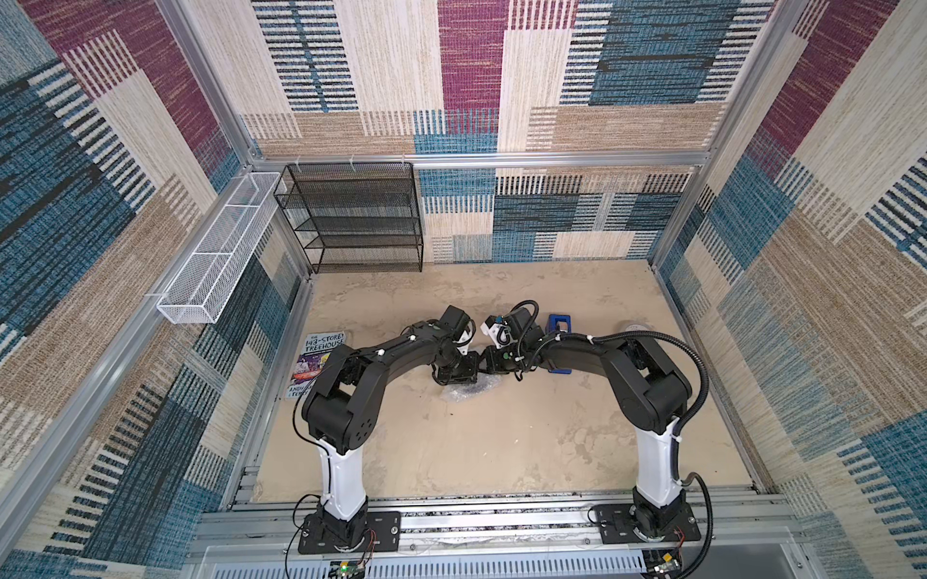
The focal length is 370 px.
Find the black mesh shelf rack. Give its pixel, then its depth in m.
(363, 217), 1.126 m
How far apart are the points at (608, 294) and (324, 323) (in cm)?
87.5
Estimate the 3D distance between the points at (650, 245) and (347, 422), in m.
1.120
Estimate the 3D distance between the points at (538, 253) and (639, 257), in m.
0.355
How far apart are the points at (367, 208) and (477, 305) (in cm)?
44.2
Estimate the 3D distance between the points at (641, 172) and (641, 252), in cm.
31.9
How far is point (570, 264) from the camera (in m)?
1.244
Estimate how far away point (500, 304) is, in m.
1.134
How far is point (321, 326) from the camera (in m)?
1.094
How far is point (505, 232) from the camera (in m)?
1.182
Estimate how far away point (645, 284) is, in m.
1.185
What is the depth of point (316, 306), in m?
1.137
